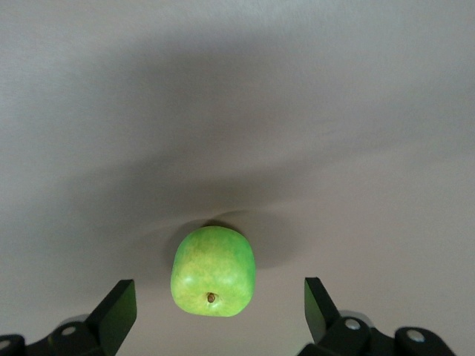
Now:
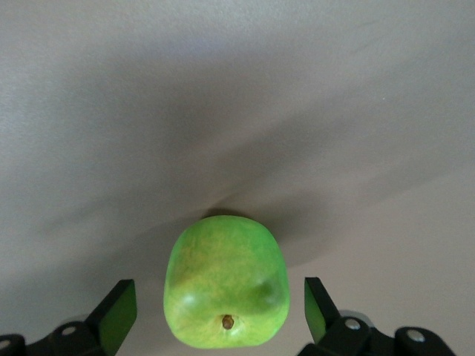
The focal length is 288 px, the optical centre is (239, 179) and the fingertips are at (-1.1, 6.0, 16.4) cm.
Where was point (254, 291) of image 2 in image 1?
[231, 280]
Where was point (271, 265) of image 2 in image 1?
[244, 265]
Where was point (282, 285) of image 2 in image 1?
[250, 279]
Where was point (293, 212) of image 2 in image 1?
[271, 228]
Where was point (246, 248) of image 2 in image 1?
[230, 252]
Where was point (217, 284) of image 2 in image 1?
[208, 272]
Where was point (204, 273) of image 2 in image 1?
[201, 264]
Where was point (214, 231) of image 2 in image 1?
[211, 238]
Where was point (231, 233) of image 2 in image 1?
[222, 240]
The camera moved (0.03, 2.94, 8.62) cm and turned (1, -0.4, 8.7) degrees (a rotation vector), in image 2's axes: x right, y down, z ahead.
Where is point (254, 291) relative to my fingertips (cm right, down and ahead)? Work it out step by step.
Same point in image 1: (231, 280)
Lens distortion: small
Without the rotation = (231, 280) rotated by (-1, 0.4, -8.7) degrees = (249, 286)
Shift in x = 249 - 254 = -5 px, too small to triangulate
Depth by eye: about 15.5 cm
Right of the camera = (x - centre x) * depth / focal length = (254 - 239) * 15.5 / 288 = 0.8 cm
Down from the camera = (y - centre y) * depth / focal length = (291 - 179) * 15.5 / 288 = 6.0 cm
From the fingertips = (right, down, depth) - fingertips = (0.8, 6.0, 15.5) - (-1.1, 6.0, 16.4) = (1.9, 0.0, -0.9) cm
Between the fingers? yes
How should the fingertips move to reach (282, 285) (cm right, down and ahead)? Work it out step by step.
Same point in image 1: (250, 279)
Lens distortion: small
Without the rotation = (250, 279) rotated by (-1, 0.4, -8.7) degrees = (268, 282)
Shift in x = 268 - 282 = -14 px
Pixels from centre = 268 - 239 = 29 px
Depth = (focal length * move right - pixels from centre * move ahead) / shift = (288 * 0.03 - 29 * 8.62) / (-14) = (8.64 - 249.98) / (-14) = -241.34 / (-14) = 17.2 cm
Right of the camera = (x - centre x) * depth / focal length = (282 - 239) * 17.2 / 288 = 2.6 cm
Down from the camera = (y - centre y) * depth / focal length = (285 - 179) * 17.2 / 288 = 6.3 cm
From the fingertips = (right, down, depth) - fingertips = (2.6, 6.3, 17.2) - (-1.1, 6.0, 16.4) = (3.7, 0.3, 0.8) cm
Between the fingers? maybe
